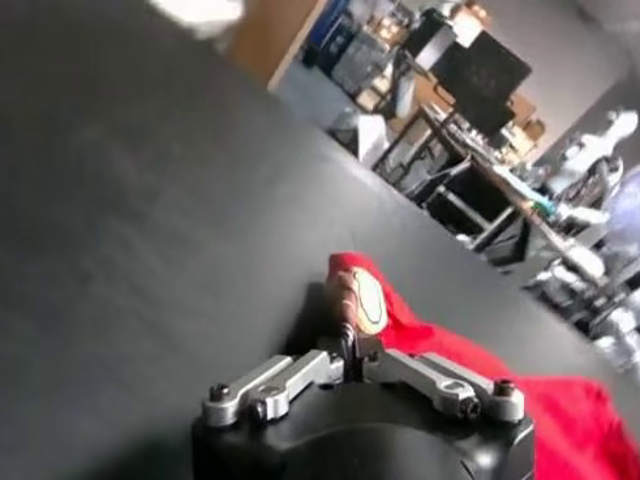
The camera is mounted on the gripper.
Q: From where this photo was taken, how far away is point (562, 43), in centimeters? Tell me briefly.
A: In this image, the depth of point (562, 43) is roughly 672 centimeters.
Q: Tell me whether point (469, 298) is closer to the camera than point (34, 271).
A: no
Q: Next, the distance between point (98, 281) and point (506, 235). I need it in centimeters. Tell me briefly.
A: distance from point (98, 281) to point (506, 235) is roughly 333 centimeters
